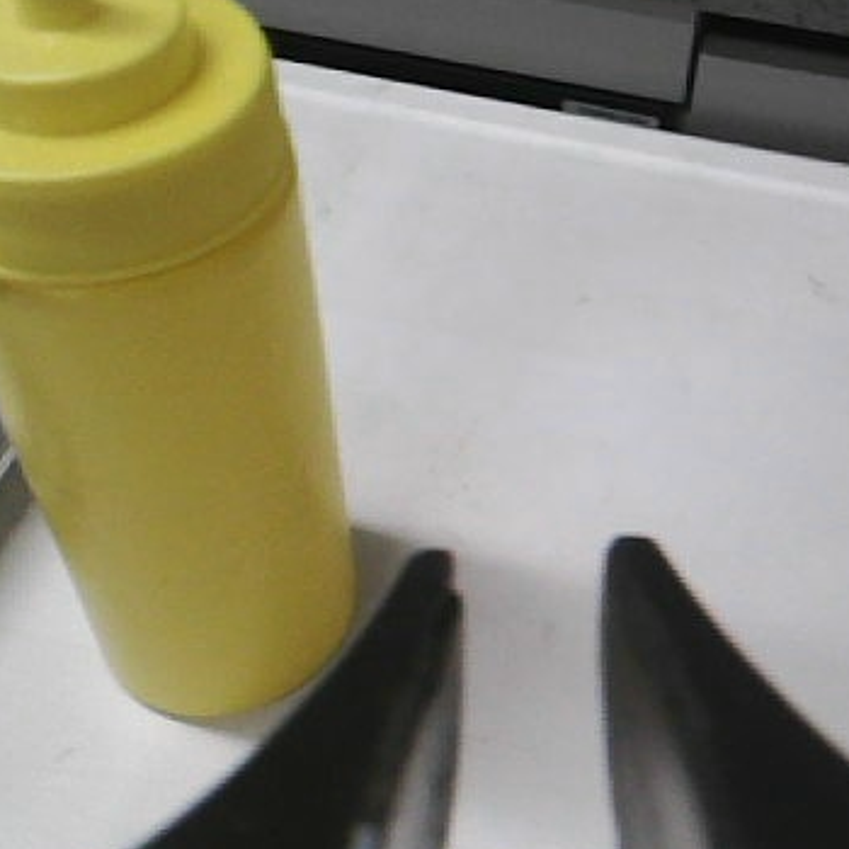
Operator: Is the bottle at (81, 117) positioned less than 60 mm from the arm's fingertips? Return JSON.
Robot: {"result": false}
